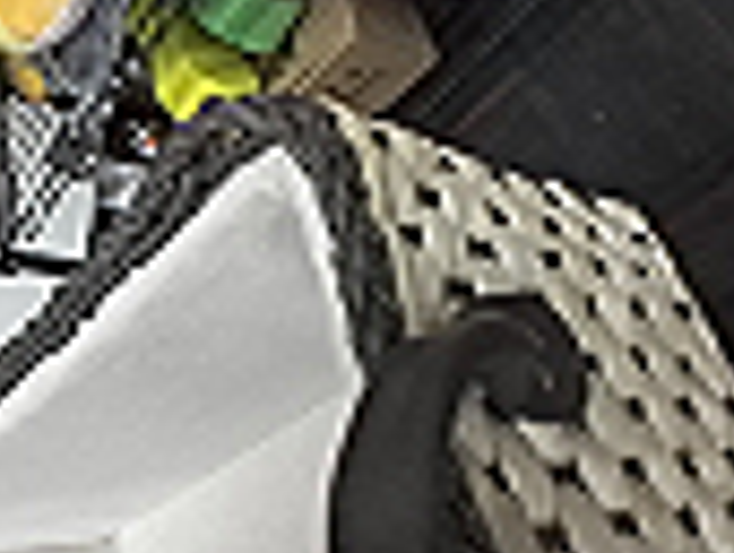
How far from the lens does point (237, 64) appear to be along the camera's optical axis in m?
0.874

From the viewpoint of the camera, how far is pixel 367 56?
856mm

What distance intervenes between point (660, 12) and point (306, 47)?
0.425 metres

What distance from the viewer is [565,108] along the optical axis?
1045mm

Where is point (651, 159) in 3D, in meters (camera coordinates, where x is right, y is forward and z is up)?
(0.327, 0.969, 0.136)

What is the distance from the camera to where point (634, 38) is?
99.3 centimetres

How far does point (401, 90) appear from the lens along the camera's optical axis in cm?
93.9

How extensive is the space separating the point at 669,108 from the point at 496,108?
23.0 cm

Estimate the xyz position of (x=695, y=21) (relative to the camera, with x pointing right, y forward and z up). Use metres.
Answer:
(0.364, 0.949, 0.289)

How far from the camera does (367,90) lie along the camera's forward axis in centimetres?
91.4

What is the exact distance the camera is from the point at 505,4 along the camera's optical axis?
2.844ft

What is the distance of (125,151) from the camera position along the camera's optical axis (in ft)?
3.103

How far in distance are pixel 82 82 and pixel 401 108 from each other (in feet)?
1.390

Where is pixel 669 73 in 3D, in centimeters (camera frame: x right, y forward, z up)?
(34.3, 96.3, 23.5)

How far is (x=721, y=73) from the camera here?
0.925 metres
